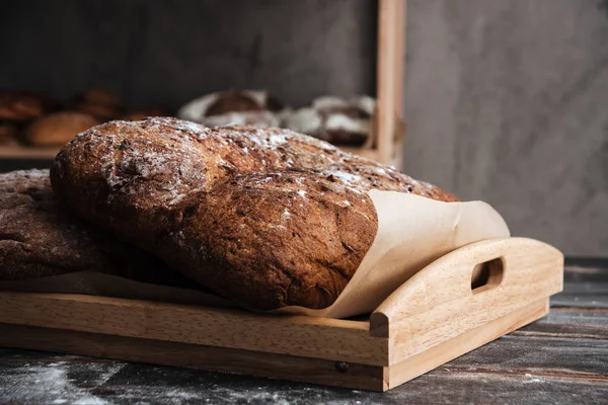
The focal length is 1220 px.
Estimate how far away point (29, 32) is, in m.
2.548
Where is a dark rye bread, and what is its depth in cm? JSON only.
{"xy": [233, 203], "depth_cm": 100.4}
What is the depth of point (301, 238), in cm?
98.0
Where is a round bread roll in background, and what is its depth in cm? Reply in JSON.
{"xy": [234, 109], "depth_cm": 213.6}
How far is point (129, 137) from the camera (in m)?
1.084
